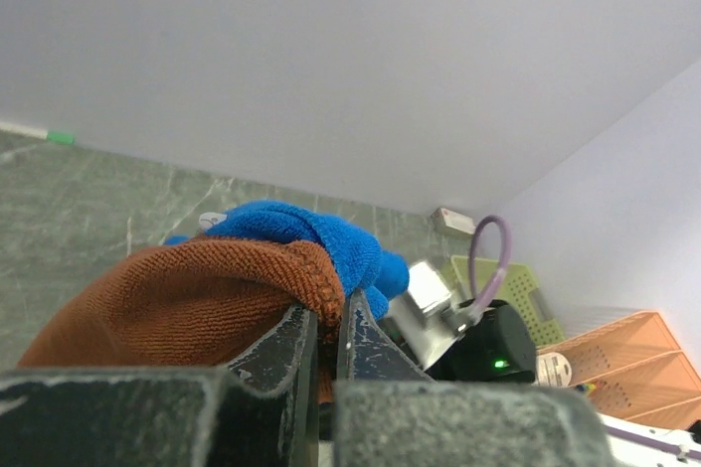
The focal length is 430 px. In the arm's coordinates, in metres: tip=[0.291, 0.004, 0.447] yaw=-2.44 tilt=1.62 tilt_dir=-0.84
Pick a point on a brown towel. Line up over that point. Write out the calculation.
Brown towel: at (183, 298)
Where the gripper would land: below the picture
Offset right in the picture ≈ -0.046 m
Offset up in the picture ≈ -0.012 m, ignoring height (the point only appears above the landing spot because of the viewpoint)
Picture right, in the arm's axes = (cos(yaw), sin(yaw)) = (cos(-2.44), sin(-2.44)) = (-0.764, -0.645)
Picture up, in the arm's axes = (-sin(yaw), cos(yaw)) = (0.645, -0.764)
Move = offset right * picture right + offset up * picture up = -0.046 * (-0.764, -0.645) + (-0.012) * (0.645, -0.764) = (0.027, 0.039) m
Target = tip + move = (0.291, 0.004) + (0.027, 0.039) = (0.318, 0.043) m
Distance to move = sqrt(0.027^2 + 0.039^2) = 0.047 m
Lined up to begin with (within 0.02 m)? 0.047 >= 0.02, so no
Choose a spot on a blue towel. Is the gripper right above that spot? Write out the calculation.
Blue towel: at (317, 234)
Where the gripper would land: below the picture
Offset right in the picture ≈ -0.014 m
Offset up in the picture ≈ 0.011 m
Picture right, in the arm's axes = (cos(yaw), sin(yaw)) = (cos(-2.44), sin(-2.44)) = (-0.764, -0.645)
Picture up, in the arm's axes = (-sin(yaw), cos(yaw)) = (0.645, -0.764)
Move = offset right * picture right + offset up * picture up = -0.014 * (-0.764, -0.645) + 0.011 * (0.645, -0.764) = (0.018, 0.001) m
Target = tip + move = (0.291, 0.004) + (0.018, 0.001) = (0.309, 0.005) m
Distance to move = sqrt(0.018^2 + 0.001^2) = 0.018 m
Lined up (within 0.02 m)? 0.018 < 0.02, so yes
